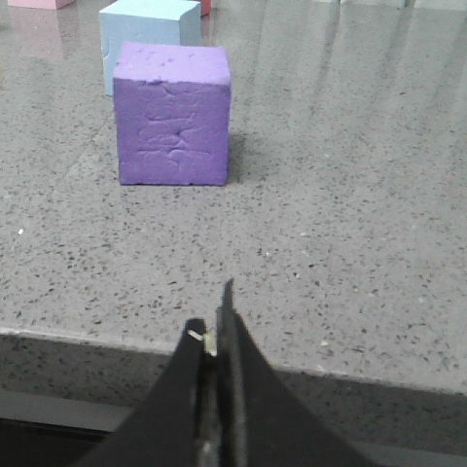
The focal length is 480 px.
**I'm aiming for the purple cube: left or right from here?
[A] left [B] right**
A

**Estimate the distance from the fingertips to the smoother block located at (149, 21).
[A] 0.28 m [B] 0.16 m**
A

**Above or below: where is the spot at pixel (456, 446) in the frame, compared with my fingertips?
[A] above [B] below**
B

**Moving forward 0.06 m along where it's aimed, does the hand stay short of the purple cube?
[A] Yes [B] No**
A

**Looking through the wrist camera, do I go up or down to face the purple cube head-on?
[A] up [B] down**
A

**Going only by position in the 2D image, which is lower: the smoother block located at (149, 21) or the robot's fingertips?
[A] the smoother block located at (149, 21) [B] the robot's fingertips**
B

